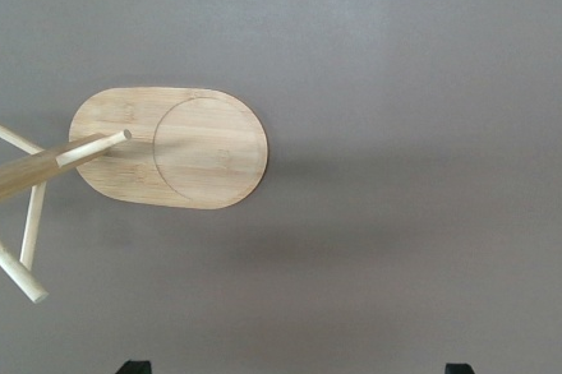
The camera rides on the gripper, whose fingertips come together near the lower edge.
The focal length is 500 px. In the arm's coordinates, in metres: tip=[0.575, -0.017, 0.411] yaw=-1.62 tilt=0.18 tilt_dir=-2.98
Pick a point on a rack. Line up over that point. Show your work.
Rack: at (175, 144)
Going straight down, the gripper lands at: (308, 141)
Error right in the picture ~ -0.149 m
Error up in the picture ~ 0.001 m
Picture right, in the arm's axes = (cos(yaw), sin(yaw)) = (cos(-1.62), sin(-1.62)) = (-0.049, -0.999)
Picture up, in the arm's axes = (-sin(yaw), cos(yaw)) = (0.999, -0.049)
Move = error right * picture right + error up * picture up = -0.149 * (-0.049, -0.999) + 0.001 * (0.999, -0.049) = (0.008, 0.149) m
Target = tip + move = (0.575, -0.017) + (0.008, 0.149) = (0.583, 0.132) m
Length of the move = sqrt(0.008**2 + 0.149**2) = 0.149 m
Lined up before the move (within 0.02 m)? 0.149 >= 0.02, so no
